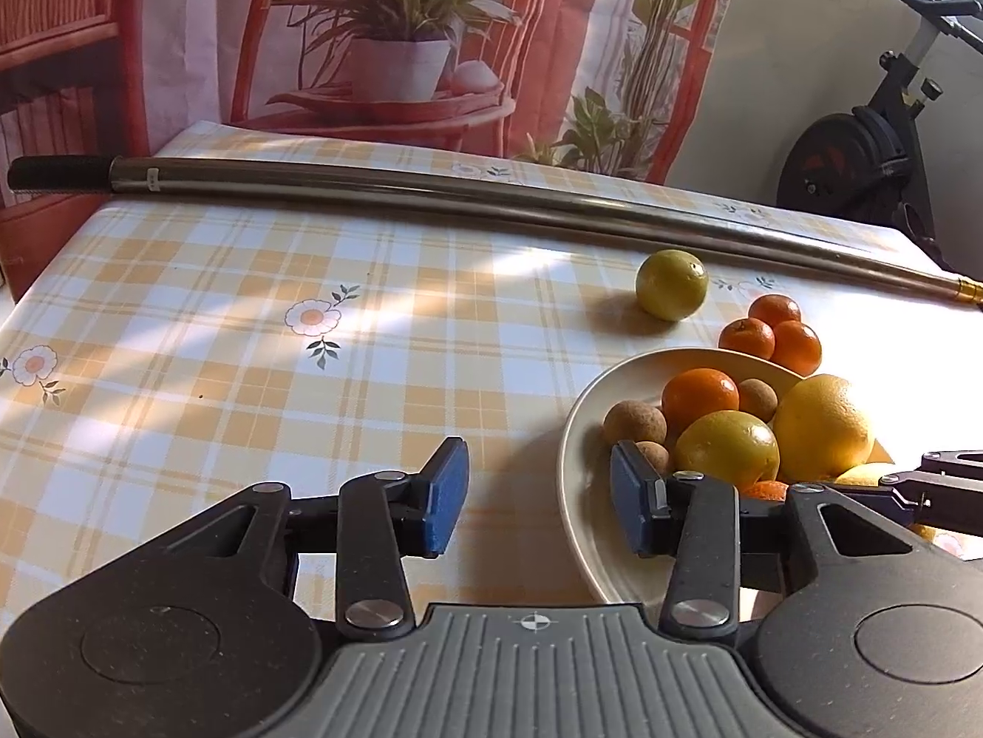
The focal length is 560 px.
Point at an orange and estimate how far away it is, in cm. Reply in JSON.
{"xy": [746, 335], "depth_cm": 31.6}
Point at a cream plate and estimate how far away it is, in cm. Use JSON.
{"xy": [618, 575], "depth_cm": 19.6}
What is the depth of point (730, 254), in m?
0.448
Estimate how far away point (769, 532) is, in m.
0.091
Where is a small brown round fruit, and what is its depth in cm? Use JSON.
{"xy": [635, 421], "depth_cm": 23.9}
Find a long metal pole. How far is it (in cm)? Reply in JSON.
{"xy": [130, 174], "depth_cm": 32.8}
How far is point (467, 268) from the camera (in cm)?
35.3
